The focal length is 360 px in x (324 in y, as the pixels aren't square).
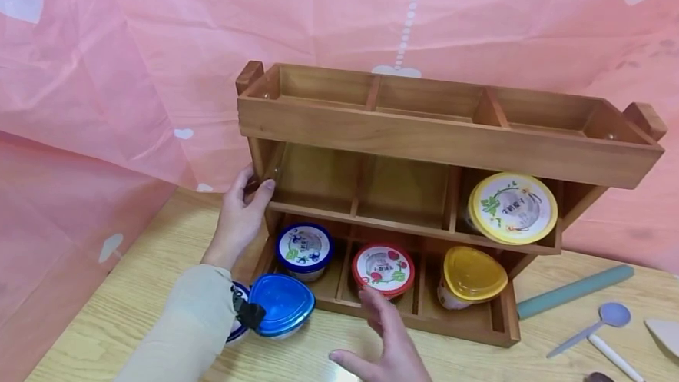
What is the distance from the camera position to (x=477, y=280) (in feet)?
1.855

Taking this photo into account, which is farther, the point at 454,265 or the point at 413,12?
the point at 454,265

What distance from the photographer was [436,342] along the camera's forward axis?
0.610m

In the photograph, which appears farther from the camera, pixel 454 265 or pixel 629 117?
pixel 454 265

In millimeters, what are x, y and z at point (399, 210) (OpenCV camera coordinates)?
(87, 31, 539)

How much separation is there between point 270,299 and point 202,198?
0.363 meters

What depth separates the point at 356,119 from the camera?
362 millimetres

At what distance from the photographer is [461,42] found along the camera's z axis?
1.284 ft

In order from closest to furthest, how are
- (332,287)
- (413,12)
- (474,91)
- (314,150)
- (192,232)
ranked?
(413,12), (474,91), (314,150), (332,287), (192,232)

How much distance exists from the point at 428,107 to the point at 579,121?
0.179 m

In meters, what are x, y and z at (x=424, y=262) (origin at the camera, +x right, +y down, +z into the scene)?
(0.145, 0.135, 0.640)

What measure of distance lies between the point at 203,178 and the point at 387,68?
399 millimetres

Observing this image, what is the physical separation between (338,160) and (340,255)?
207 mm

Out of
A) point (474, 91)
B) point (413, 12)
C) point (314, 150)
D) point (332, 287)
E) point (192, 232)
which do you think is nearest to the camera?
point (413, 12)

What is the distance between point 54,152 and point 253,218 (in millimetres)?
261

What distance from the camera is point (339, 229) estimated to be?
66.8 cm

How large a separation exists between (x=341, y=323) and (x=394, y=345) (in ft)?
0.719

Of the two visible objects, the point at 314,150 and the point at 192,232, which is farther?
the point at 192,232

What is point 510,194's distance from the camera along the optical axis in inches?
17.74

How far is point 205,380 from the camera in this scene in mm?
545

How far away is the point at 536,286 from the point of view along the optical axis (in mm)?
656

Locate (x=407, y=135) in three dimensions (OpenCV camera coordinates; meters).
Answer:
(0.067, -0.061, 0.361)

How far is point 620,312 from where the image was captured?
25.27 inches
